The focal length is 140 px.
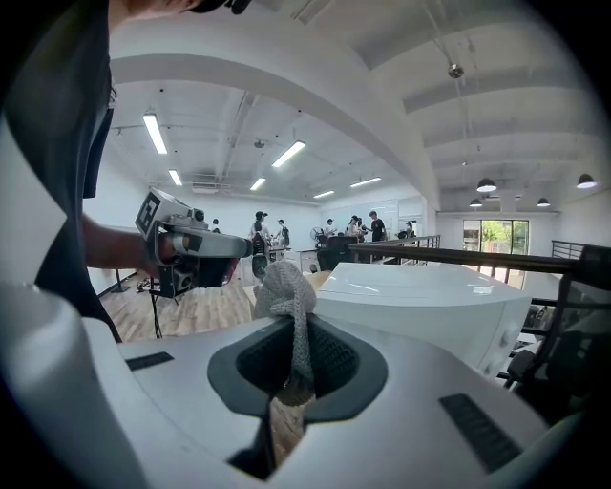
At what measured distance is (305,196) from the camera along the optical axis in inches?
247.63

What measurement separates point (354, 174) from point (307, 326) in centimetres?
611.1

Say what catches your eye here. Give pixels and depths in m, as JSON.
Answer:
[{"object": "grey knitted cloth", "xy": [284, 291], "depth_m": 0.108}, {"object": "microwave", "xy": [434, 305], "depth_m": 0.176}]

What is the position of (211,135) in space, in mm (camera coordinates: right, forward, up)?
(-2190, 2539, 2526)

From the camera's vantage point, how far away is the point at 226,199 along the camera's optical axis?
518.3cm

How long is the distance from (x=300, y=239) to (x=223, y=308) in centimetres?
455.6

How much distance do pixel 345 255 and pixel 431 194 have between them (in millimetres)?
4545

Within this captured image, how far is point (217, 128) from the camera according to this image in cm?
228.6

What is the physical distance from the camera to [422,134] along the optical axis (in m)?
2.56

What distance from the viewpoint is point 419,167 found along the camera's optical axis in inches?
99.08

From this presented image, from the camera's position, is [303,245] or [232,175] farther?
[303,245]

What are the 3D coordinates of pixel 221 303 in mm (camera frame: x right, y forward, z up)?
(-1437, 2183, -1011)

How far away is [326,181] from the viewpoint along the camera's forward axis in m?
6.21

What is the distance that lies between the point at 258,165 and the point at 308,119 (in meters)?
2.54

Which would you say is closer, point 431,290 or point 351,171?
point 431,290

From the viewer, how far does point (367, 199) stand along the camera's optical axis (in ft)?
18.16

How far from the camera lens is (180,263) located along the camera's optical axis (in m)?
0.16

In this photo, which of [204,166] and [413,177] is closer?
[413,177]
